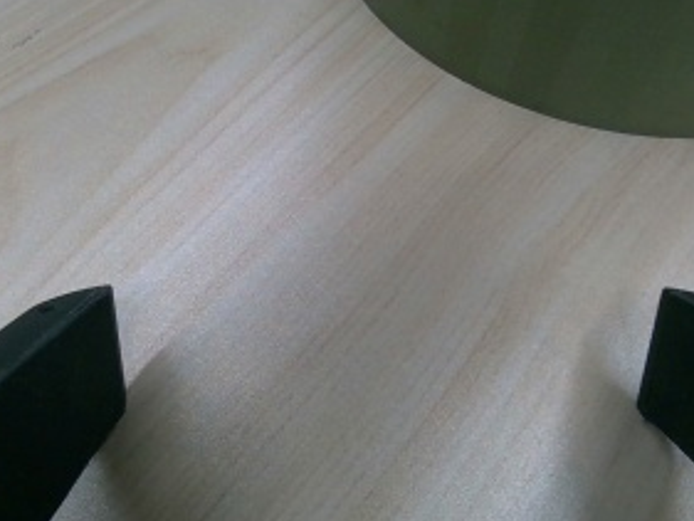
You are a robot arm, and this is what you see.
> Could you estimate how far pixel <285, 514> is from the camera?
Around 8.8 cm
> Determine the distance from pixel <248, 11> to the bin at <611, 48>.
Around 9.1 cm
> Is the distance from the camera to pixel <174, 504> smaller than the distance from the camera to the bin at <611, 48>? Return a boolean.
True
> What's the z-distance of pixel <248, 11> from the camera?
Around 14.5 cm
